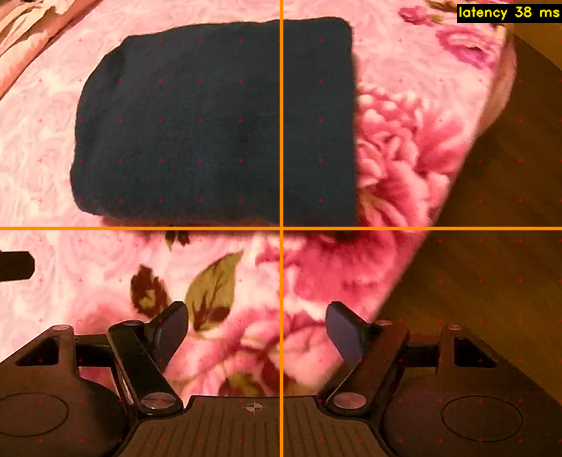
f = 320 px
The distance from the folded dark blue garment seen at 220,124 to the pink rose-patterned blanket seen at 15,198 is 0.36 m.
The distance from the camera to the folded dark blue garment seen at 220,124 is 0.29 m.
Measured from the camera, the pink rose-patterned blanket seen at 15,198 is 0.37 m away.
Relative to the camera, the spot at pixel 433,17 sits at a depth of 0.38 m.
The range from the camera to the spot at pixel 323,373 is 0.27 m.
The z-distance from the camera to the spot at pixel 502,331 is 0.74 m.
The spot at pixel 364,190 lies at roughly 0.31 m from the camera.
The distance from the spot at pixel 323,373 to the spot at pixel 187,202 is 0.20 m.
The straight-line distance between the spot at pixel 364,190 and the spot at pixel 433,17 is 0.34 m.
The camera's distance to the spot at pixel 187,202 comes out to 0.28 m.
